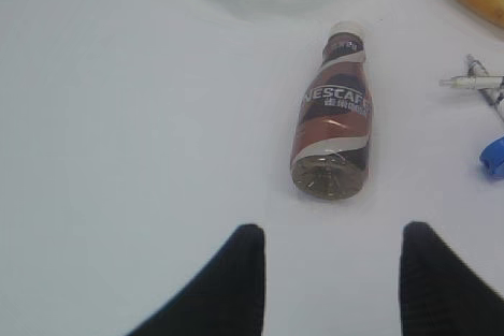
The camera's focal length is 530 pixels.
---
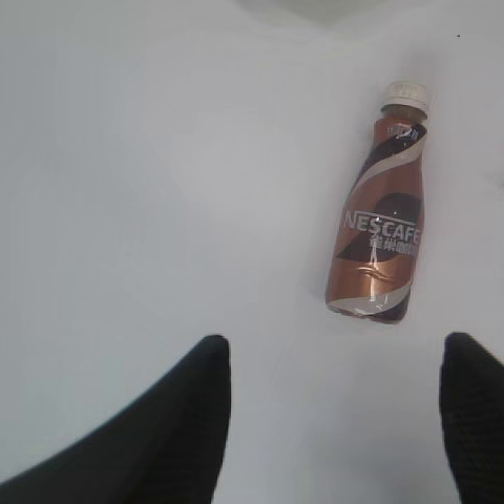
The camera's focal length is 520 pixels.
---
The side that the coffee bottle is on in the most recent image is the right.
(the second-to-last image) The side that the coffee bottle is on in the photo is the right.
